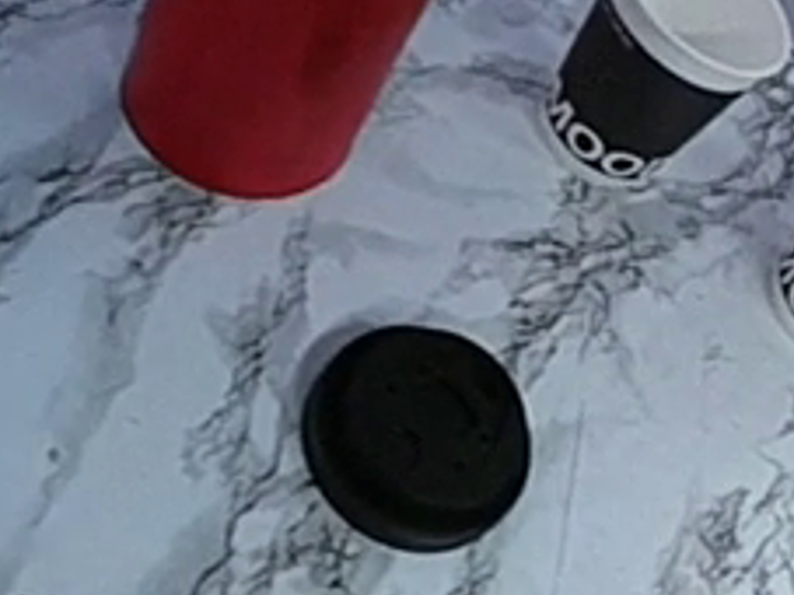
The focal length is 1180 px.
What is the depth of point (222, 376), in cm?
45.0
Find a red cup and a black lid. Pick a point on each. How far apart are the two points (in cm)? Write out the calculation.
Red cup: at (271, 36), depth ≈ 39.8 cm
Black lid: at (417, 439), depth ≈ 43.5 cm
Gap in the image plane ≈ 15.1 cm
Depth gap = 43.5 − 39.8 = 3.7 cm
Total distance = √(gap in the image plane² + depth gap²) = √(15.1² + 3.7²) = 15.5 cm
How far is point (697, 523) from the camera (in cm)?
48.9
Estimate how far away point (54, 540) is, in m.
0.405
